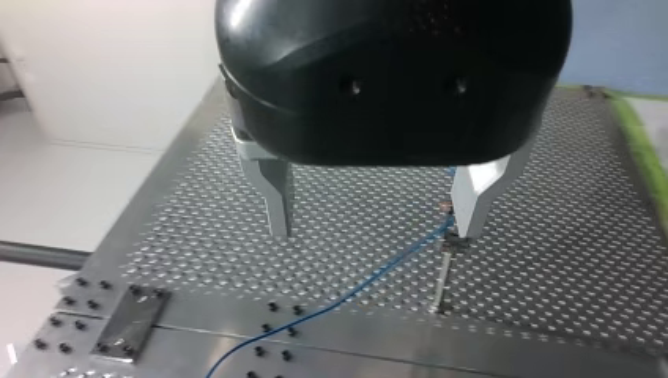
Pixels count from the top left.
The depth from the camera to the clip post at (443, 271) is 54 centimeters.
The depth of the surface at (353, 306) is 58 centimeters.
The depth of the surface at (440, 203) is 73 centimeters.
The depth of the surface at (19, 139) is 202 centimeters.
